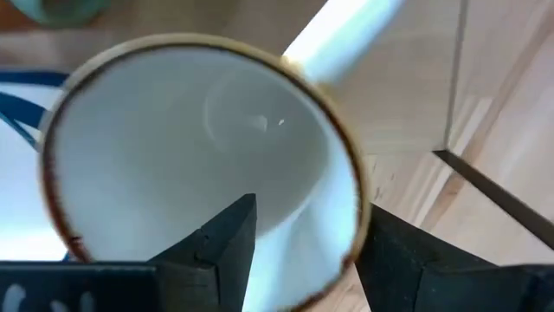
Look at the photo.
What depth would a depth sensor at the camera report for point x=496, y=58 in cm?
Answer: Somewhere near 20.5 centimeters.
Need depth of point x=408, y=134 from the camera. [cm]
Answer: Around 18.6 centimeters.
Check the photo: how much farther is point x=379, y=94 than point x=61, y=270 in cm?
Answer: 14.4 centimeters farther.
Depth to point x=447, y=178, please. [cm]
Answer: Close to 24.4 centimeters.
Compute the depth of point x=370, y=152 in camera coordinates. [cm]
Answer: Around 19.4 centimeters.
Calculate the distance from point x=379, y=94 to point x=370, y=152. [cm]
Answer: ~3.9 centimeters
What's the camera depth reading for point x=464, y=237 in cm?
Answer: Looks like 26.5 centimeters.
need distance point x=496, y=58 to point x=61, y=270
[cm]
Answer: Looks like 26.9 centimeters.
